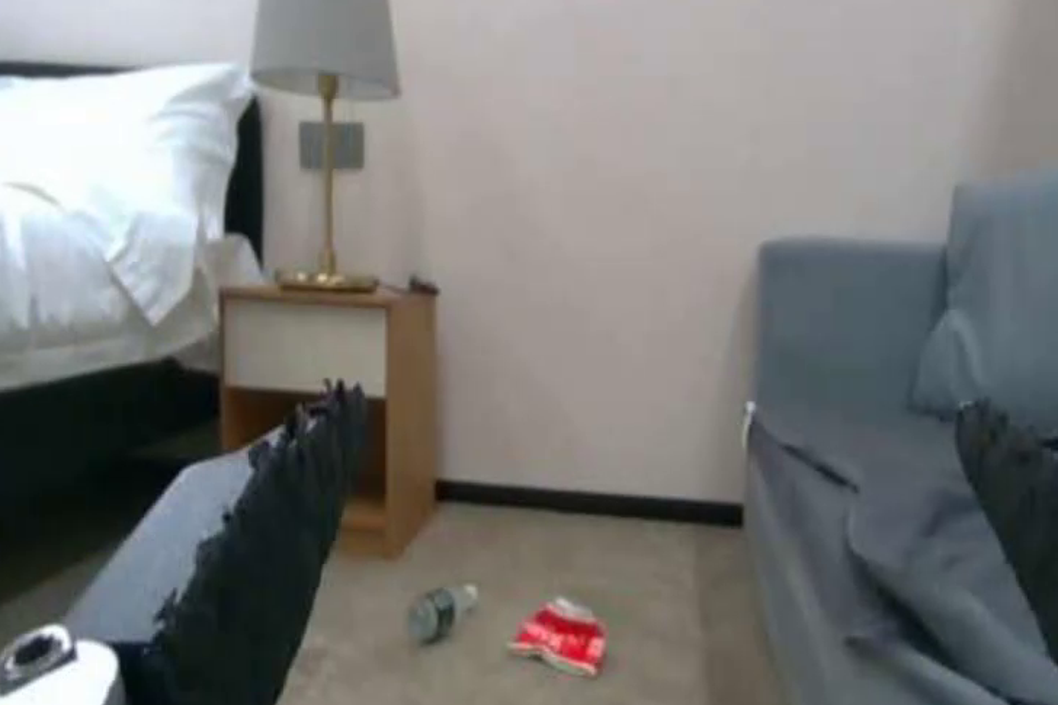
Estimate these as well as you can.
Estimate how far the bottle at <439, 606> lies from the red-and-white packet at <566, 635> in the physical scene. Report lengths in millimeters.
232 millimeters.
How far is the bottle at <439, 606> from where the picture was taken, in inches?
50.1 inches.
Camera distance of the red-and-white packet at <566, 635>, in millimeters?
1261 millimeters.
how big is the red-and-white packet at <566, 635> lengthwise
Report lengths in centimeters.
15.4 centimeters.
